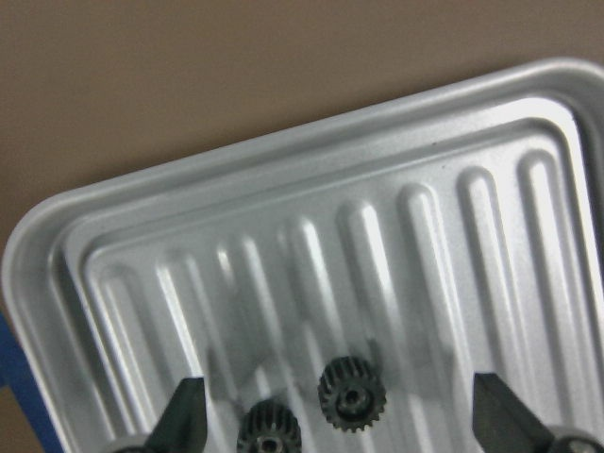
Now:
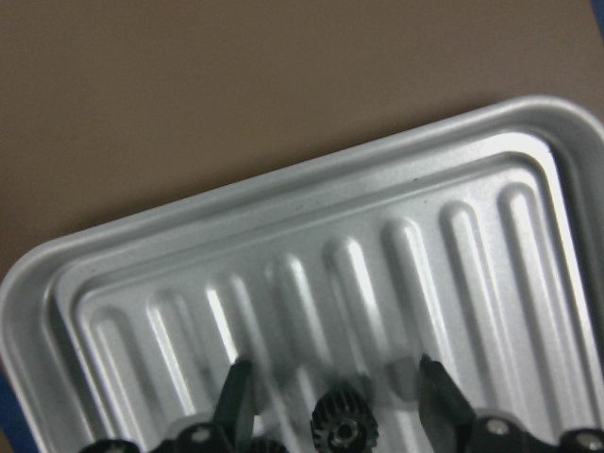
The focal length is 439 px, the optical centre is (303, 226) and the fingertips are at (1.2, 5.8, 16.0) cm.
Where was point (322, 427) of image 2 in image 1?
[330, 391]
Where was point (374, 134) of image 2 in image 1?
[390, 94]
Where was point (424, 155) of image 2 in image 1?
[443, 118]
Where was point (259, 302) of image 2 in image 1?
[269, 265]
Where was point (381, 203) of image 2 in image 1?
[398, 167]
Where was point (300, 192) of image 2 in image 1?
[316, 153]
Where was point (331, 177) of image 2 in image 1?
[348, 138]
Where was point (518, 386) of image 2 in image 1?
[528, 358]
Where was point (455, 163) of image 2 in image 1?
[475, 128]
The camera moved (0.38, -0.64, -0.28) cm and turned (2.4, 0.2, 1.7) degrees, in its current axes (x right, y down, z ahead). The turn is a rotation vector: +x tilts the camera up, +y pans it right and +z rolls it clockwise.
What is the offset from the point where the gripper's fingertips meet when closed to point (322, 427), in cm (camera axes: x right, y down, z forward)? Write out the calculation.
Same point in image 1: (330, 391)
Lens distortion: small
With the camera's turn undone = (330, 391) rotated by (-2.4, -0.2, -1.7) degrees = (334, 411)
Disparity in y = 411 - 427 = -16 px
Pixels from centre = 411 - 226 = 185 px
Depth = (focal length * move down - pixels from centre * move ahead) / disparity = (439 * (-0.64) - 185 * (-0.28)) / (-16) = (-280.96 - (-51.8)) / (-16) = -229.16 / (-16) = 14.3 cm
Right of the camera = (x - centre x) * depth / focal length = (322 - 303) * 14.3 / 439 = 0.6 cm
Down from the camera = (y - centre y) * depth / focal length = (427 - 226) * 14.3 / 439 = 6.5 cm
From the fingertips = (right, down, depth) - fingertips = (0.6, 6.5, 14.3) - (1.2, 5.8, 16.0) = (-0.6, 0.7, -1.7) cm
Is that point where the fingertips would close? yes
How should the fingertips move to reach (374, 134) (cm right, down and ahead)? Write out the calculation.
Same point in image 1: (390, 94)
Lens distortion: small
With the camera's turn undone = (390, 94) rotated by (-2.4, -0.2, -1.7) degrees = (384, 111)
Disparity in y = 111 - 134 = -23 px
Pixels from centre = 111 - 226 = -115 px
Depth = (focal length * move down - pixels from centre * move ahead) / disparity = (439 * (-0.64) - (-115) * (-0.28)) / (-23) = (-280.96 - 32.2) / (-23) = -313.16 / (-23) = 13.6 cm
Right of the camera = (x - centre x) * depth / focal length = (374 - 303) * 13.6 / 439 = 2.2 cm
Down from the camera = (y - centre y) * depth / focal length = (134 - 226) * 13.6 / 439 = -2.9 cm
From the fingertips = (right, down, depth) - fingertips = (2.2, -2.9, 13.6) - (1.2, 5.8, 16.0) = (1.0, -8.7, -2.4) cm
Is that point where the fingertips would close? no
